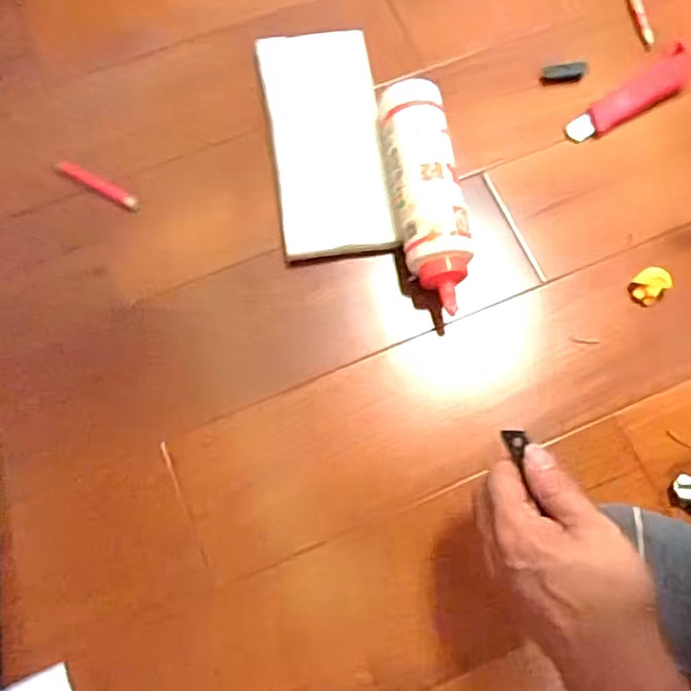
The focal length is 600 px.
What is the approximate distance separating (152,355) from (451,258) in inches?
10.47

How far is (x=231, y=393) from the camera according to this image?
50.9 cm

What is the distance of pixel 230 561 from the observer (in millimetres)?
475

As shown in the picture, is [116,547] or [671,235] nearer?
[116,547]

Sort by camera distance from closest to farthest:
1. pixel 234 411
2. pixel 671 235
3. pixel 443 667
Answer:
1. pixel 443 667
2. pixel 234 411
3. pixel 671 235

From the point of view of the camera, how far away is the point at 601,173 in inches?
23.16

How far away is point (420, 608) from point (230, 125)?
1.546ft

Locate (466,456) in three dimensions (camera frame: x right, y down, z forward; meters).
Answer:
(0.100, 0.092, 0.496)

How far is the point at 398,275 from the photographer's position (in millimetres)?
547

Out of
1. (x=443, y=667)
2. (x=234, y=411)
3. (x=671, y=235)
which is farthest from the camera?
(x=671, y=235)

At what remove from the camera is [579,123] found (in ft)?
1.950

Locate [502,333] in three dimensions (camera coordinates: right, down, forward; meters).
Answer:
(0.138, -0.010, 0.530)

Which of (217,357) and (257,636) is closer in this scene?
(257,636)

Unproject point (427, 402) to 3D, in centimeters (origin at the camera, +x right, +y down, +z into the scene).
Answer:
(7.0, 4.9, 51.0)

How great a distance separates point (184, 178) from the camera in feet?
1.836

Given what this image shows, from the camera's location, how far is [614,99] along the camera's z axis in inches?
23.58

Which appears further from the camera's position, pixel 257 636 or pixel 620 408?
pixel 620 408

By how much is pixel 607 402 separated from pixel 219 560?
0.349m

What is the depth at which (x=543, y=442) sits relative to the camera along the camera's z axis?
50.0cm

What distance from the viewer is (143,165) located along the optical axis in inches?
21.93

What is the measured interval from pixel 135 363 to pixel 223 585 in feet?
0.648

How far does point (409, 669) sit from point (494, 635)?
69mm

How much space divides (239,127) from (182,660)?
47.3 centimetres
